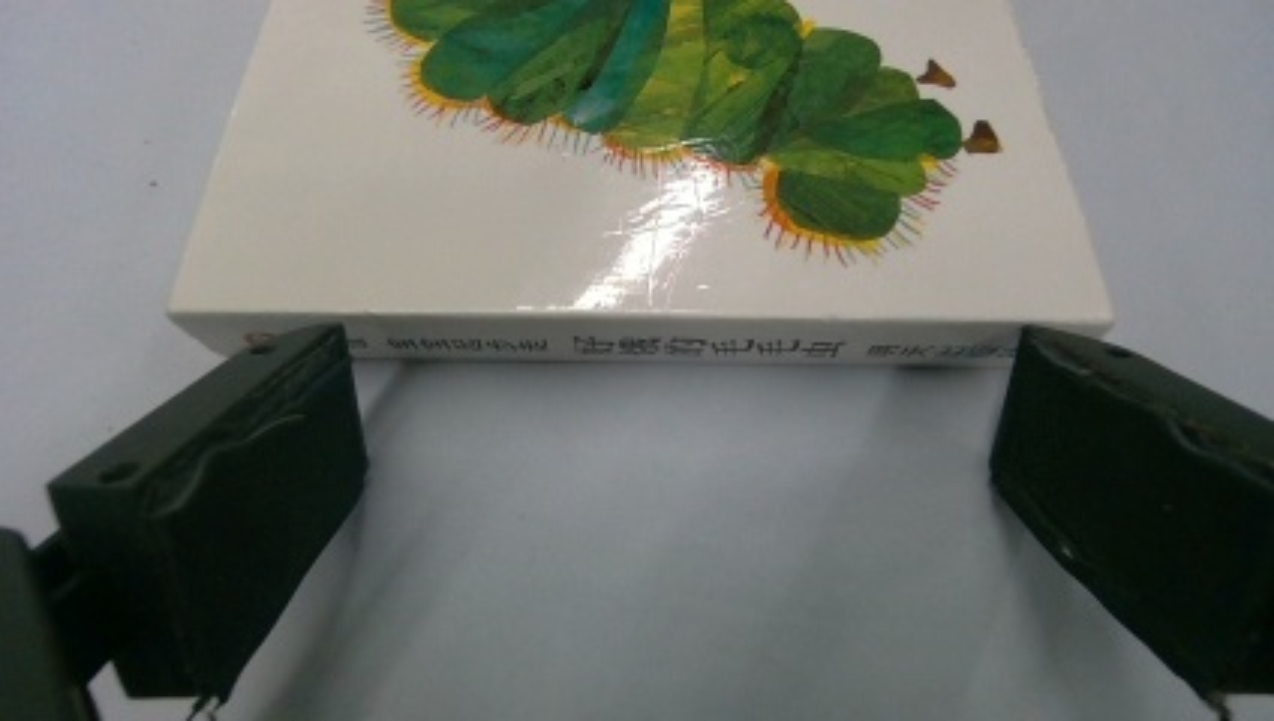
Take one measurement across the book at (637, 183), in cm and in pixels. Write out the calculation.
Physical size ~ 12.5 cm
Edge pixels: (211, 183), (1068, 183)
Apparent size = 1068 - 211 = 857 px
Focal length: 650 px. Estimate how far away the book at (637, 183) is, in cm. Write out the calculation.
Depth = focal length * physical size / apparent size = 650 * 12.5 / 857 = 9.5 cm
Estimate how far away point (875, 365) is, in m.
0.104
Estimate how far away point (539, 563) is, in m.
0.091
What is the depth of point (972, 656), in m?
0.087
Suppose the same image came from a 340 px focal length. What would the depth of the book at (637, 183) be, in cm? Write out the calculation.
Depth = focal length * physical size / apparent size = 340 * 12.5 / 857 = 5.0 cm
